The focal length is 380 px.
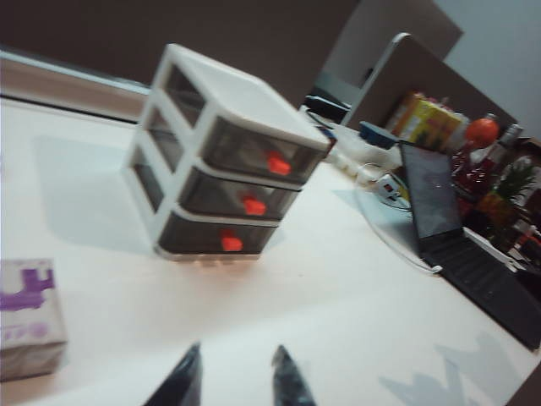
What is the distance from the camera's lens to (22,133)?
428mm

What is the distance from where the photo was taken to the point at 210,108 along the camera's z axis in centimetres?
31.2

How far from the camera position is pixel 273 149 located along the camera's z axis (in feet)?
1.17

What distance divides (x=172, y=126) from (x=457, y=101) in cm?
113.7

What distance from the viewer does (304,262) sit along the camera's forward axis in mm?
495

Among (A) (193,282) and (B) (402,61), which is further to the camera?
(B) (402,61)

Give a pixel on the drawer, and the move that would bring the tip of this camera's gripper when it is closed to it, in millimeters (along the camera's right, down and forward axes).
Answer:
[229,161], offset (-33, -75, 244)

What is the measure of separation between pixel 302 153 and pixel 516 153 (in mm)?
875

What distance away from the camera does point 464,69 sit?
2.27m

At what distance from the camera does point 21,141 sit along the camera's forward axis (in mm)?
414

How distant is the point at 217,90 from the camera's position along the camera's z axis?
34.2 cm

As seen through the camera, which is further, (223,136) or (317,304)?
(317,304)

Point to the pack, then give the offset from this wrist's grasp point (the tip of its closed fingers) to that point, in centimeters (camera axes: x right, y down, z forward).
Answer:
(27, 317), offset (-13.7, 2.9, 13.1)

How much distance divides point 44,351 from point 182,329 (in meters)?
0.11

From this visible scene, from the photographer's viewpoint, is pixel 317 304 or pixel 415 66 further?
pixel 415 66

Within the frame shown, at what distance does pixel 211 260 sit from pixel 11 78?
0.39 metres

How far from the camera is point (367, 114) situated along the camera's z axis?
108.2 centimetres

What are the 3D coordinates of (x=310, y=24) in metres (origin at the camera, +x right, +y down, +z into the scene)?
(0.068, -0.369, 0.794)

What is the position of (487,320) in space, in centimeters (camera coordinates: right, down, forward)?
(34.1, 18.9, 62.8)

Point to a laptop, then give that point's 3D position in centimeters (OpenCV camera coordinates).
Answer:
[456, 229], at (40.5, 5.8, 87.1)
